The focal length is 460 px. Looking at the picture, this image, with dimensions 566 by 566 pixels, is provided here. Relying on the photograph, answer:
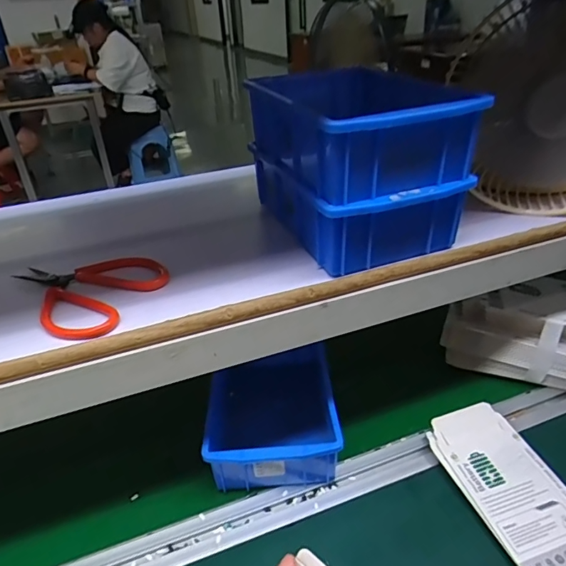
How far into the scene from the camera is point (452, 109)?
1.014 feet

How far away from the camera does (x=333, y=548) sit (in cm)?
39.8

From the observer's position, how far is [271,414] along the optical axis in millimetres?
606

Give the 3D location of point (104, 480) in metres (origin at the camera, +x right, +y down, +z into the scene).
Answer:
(-0.278, 0.308, 0.724)

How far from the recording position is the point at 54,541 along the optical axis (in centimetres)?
55.8

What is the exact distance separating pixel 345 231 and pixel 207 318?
0.397 ft

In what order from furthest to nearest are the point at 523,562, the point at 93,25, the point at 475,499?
the point at 93,25 → the point at 475,499 → the point at 523,562

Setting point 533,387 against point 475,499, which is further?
point 533,387

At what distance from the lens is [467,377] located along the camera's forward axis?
596 millimetres

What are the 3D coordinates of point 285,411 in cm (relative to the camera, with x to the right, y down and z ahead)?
(0.3, 16.7, 60.2)

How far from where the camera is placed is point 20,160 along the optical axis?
2410 mm

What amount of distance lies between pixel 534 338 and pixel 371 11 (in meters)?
0.786

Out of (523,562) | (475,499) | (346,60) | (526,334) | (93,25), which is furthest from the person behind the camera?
(93,25)

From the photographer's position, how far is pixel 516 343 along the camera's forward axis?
0.545 m

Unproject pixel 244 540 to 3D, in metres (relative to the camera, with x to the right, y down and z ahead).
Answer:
(-0.035, 0.234, 0.422)

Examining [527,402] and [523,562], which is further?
[527,402]

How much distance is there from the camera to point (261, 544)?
0.415 meters

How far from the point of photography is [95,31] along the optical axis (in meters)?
2.392

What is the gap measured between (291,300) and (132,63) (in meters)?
2.516

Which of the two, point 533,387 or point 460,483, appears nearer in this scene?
point 460,483

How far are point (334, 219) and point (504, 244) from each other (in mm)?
179

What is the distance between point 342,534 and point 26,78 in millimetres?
2625

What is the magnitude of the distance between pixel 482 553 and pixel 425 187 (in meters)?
0.317
